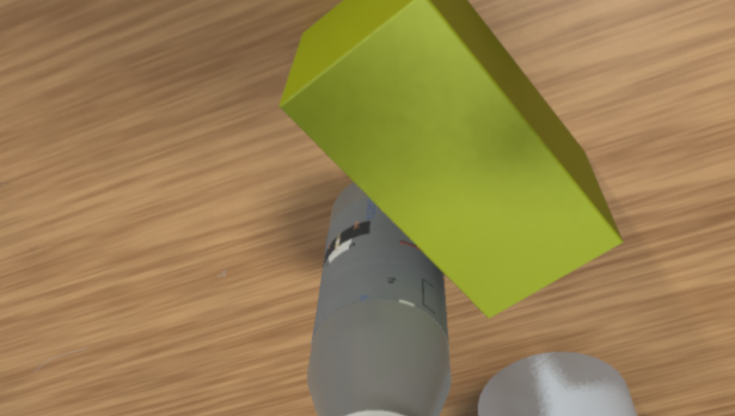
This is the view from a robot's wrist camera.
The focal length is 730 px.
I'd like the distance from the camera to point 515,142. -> ~0.20 m
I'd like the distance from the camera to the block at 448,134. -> ~0.20 m
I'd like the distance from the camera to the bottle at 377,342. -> ~0.20 m
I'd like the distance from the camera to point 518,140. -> ~0.20 m
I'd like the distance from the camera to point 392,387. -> ~0.20 m
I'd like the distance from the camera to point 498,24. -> ~0.24 m
